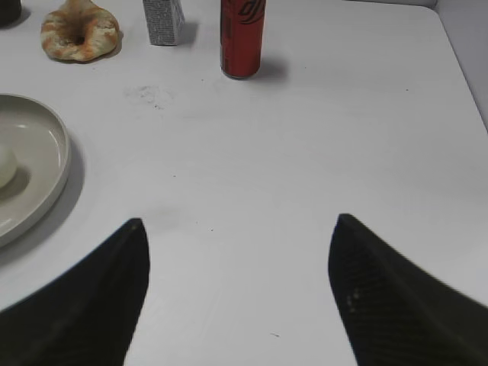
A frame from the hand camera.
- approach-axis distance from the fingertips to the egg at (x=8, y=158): 24 centimeters
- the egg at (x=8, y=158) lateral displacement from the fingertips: 22 centimeters to the left
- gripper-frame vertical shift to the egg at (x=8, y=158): 7 centimeters down
